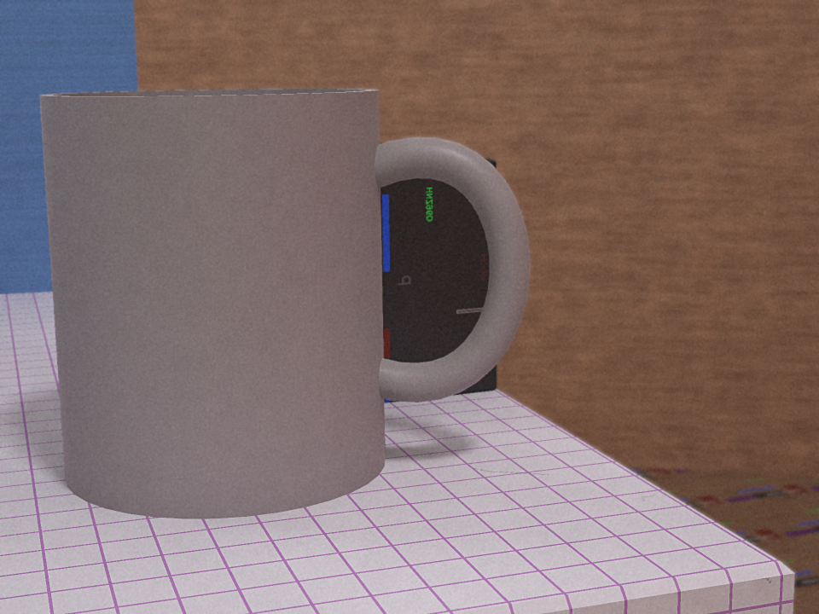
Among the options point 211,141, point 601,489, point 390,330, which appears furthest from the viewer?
point 390,330

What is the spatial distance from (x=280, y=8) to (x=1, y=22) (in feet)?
8.859

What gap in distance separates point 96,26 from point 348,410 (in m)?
0.333

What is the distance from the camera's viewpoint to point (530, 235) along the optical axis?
3.154m

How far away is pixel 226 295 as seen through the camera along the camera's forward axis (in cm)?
27.9

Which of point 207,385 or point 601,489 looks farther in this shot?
point 601,489

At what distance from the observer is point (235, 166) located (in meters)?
0.274

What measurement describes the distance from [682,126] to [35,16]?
8.570 ft

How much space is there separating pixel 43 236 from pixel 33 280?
2.1 centimetres

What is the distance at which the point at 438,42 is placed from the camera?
10.216 ft

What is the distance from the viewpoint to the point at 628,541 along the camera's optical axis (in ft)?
0.888

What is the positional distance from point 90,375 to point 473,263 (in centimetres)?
13.6

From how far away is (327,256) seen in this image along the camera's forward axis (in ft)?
0.947

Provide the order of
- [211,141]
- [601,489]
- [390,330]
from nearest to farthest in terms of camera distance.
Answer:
[211,141]
[601,489]
[390,330]

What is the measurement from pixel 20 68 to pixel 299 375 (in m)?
0.337

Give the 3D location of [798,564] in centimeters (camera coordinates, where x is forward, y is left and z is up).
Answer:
(257.7, -78.9, -52.1)

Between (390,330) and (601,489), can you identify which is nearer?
(601,489)

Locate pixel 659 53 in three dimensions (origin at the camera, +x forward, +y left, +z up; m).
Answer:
(3.007, -0.589, 0.600)

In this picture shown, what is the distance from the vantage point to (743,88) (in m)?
2.981

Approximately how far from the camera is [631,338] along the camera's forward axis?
314.7 cm

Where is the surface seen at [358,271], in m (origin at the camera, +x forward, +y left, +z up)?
(0.299, 0.012, 0.008)

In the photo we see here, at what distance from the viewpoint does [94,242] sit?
283 mm
